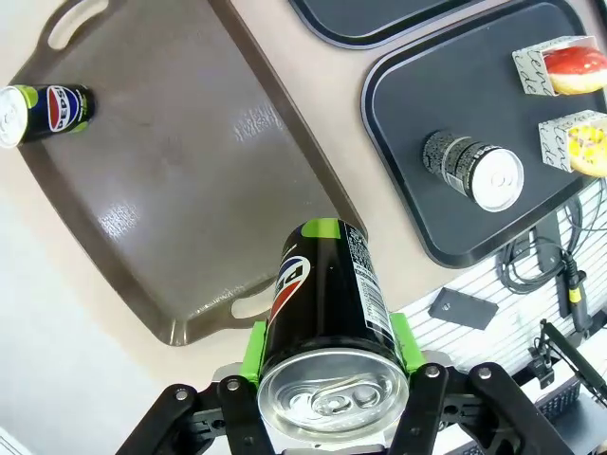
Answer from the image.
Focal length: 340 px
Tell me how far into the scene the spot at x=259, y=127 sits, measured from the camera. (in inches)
12.9 inches
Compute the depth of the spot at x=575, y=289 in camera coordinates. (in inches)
22.9 inches
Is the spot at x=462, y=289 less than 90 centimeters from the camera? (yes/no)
yes
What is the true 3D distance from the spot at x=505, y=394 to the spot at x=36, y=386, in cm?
77.2 centimeters
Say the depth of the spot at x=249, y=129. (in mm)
328 millimeters
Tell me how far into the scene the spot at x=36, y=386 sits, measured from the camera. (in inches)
19.4 inches
